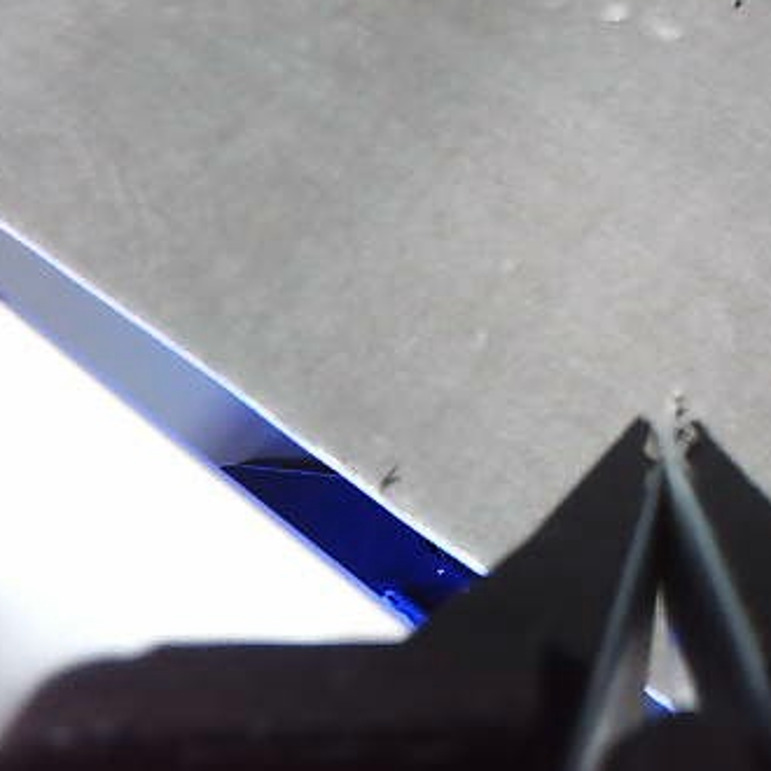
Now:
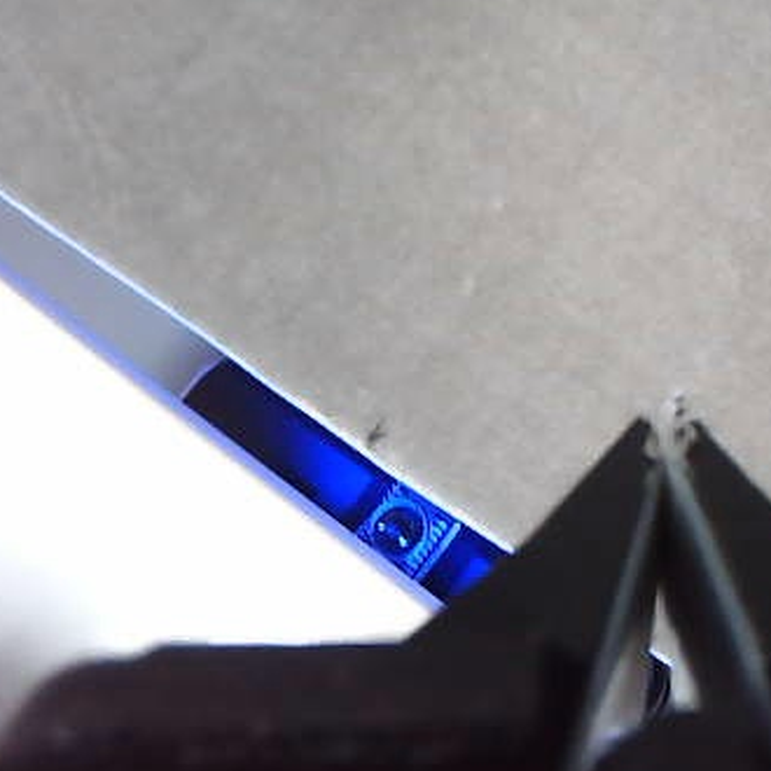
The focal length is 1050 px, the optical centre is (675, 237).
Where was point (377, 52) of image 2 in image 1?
[402, 129]
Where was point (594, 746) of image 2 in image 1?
on the gripper
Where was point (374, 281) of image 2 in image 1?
[393, 335]
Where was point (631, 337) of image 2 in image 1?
[633, 388]
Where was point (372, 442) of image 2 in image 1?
[386, 487]
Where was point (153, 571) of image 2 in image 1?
[169, 611]
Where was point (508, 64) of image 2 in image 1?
[521, 140]
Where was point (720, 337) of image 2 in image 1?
[716, 388]
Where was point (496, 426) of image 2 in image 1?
[504, 471]
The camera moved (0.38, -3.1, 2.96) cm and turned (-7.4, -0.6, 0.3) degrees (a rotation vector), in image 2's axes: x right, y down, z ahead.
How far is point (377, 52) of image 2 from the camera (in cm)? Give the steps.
Same point in image 1: (402, 129)
Lens distortion: small
Corrected for the turn = (402, 129) rotated by (7.4, 0.6, -0.3) degrees = (407, -9)
Shift in y = -9 − 52 = -61 px
Pixels from centre = -9 − 237 = -246 px
Depth = (focal length × move down − pixels from centre × move ahead) / shift = (1050 × (-3.1) − (-246) × 2.96) / (-61) = (-3255 − (-728.16)) / (-61) = -2526.84 / (-61) = 41.4 cm
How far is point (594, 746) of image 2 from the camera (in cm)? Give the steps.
Same point in image 1: it moves with the camera, so can't triangulate
Depth ≈ 8.0 cm
